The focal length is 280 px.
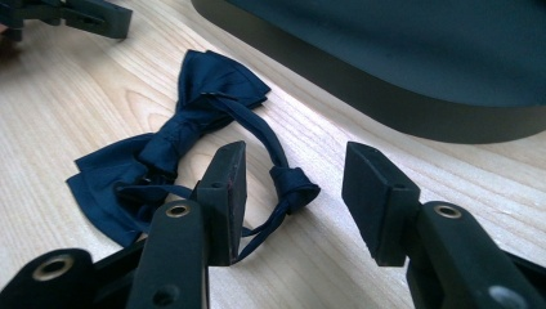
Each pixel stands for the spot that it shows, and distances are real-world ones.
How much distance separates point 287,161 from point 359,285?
65mm

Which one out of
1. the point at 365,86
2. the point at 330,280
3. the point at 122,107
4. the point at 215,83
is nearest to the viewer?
the point at 330,280

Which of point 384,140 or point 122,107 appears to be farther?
point 122,107

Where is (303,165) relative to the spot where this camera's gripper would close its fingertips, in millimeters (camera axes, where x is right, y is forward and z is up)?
(7, 31, 1)

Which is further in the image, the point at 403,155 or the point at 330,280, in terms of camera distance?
the point at 403,155

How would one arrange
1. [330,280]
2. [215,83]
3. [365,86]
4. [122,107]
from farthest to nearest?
[122,107] → [215,83] → [365,86] → [330,280]

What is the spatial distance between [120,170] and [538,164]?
0.20 m

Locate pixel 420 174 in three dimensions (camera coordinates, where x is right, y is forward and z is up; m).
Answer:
(0.071, 0.133, -0.010)

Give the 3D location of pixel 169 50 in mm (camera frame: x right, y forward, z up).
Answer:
(-75, 203, 75)

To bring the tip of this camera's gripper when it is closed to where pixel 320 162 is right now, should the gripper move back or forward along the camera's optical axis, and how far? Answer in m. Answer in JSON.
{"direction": "forward", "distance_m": 0.031}

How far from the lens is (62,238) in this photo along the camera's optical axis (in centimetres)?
14.0

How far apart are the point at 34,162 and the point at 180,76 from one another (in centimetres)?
10.5

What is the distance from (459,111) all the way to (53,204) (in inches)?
8.10

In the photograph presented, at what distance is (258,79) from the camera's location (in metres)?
0.17

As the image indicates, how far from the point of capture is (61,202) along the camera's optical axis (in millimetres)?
151

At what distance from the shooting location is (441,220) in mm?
64

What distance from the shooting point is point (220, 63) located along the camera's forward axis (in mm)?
165

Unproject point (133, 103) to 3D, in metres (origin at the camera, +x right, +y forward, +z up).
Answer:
(-0.090, 0.181, 0.033)

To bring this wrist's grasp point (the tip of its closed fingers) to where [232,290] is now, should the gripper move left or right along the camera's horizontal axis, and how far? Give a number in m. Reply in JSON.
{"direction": "left", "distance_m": 0.026}

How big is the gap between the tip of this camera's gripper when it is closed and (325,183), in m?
0.03

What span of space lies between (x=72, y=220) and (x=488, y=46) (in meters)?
0.25

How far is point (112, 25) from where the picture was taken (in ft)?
0.65

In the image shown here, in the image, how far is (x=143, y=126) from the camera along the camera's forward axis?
17.0 cm

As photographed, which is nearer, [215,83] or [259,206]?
[259,206]

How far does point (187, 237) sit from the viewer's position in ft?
0.20

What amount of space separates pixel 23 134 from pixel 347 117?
0.20 meters

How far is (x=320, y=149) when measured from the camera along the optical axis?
0.481 feet
